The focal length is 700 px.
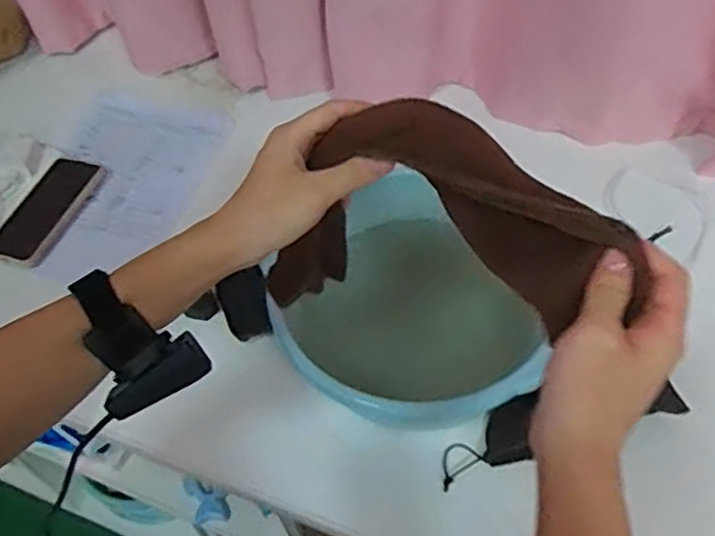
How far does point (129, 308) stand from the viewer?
42.7 centimetres

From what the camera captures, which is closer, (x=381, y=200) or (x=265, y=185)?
(x=265, y=185)

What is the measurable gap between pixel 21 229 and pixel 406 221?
0.441 m

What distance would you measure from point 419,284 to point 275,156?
30.8cm

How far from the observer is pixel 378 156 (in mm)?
442

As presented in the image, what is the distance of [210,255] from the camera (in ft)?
1.440

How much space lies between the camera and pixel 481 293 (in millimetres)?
724

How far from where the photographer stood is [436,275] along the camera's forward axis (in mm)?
726

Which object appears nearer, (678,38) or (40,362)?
(40,362)

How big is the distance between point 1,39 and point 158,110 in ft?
0.704

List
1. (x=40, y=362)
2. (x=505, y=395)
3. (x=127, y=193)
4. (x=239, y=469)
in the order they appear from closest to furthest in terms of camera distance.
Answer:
(x=40, y=362) → (x=505, y=395) → (x=239, y=469) → (x=127, y=193)

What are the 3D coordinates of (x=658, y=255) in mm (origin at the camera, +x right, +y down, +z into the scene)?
(165, -7, 386)

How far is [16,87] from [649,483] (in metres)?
0.975

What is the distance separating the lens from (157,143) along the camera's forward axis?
88.8 cm

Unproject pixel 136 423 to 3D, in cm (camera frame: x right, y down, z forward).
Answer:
(-21.4, 15.0, 67.2)

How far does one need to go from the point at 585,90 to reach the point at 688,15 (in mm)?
132

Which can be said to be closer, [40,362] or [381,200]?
[40,362]

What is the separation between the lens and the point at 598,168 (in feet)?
2.704

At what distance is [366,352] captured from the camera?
2.315 ft

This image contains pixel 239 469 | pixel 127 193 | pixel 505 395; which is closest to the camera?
pixel 505 395

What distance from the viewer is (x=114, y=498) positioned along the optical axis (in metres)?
1.252

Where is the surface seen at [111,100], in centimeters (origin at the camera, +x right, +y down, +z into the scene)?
(-33.3, -22.7, 94.3)

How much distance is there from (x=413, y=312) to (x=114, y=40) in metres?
0.616
